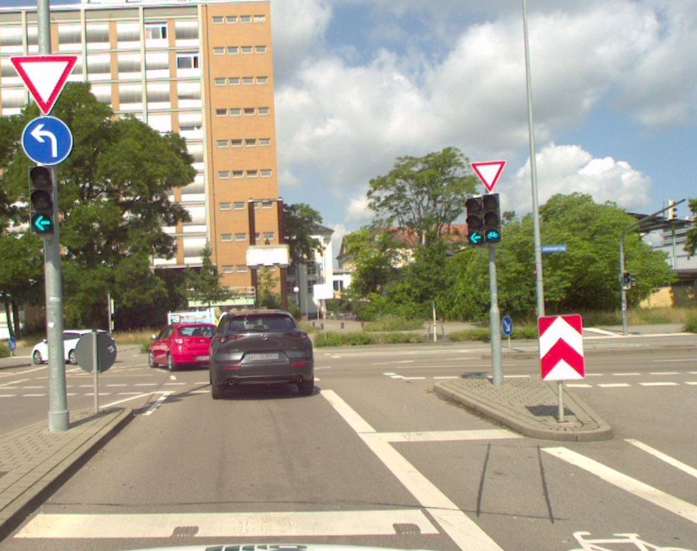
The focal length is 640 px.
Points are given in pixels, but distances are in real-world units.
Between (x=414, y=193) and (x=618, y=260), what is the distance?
29.1 metres

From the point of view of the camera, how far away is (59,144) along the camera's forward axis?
7391mm

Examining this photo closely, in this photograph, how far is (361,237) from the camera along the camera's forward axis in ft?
242

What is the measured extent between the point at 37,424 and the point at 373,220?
60454 millimetres

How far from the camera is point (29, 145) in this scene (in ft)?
23.8

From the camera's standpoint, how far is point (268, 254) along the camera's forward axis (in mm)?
51627

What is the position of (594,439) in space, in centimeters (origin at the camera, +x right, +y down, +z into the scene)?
(259, 178, 740)

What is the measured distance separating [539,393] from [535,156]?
1213cm

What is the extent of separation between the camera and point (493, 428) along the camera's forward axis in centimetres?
806

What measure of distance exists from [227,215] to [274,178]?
22.6ft

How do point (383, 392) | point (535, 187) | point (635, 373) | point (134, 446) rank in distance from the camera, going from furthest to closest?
point (535, 187) > point (635, 373) > point (383, 392) > point (134, 446)

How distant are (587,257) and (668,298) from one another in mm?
20589

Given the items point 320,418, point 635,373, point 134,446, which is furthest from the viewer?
point 635,373

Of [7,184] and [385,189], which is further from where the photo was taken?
[385,189]

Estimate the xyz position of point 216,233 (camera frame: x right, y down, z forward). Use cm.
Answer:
(-1580, -475, 7231)

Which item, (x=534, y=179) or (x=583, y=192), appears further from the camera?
(x=583, y=192)

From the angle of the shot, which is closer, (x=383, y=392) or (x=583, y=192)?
(x=383, y=392)

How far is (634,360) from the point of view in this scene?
55.2 ft

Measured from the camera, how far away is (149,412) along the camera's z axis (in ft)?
30.3

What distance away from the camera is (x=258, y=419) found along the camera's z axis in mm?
8595

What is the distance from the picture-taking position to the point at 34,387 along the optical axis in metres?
13.9

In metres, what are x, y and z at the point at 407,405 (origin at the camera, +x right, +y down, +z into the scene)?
(0.80, 1.94, 9.84)

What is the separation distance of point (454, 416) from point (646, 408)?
2.68m
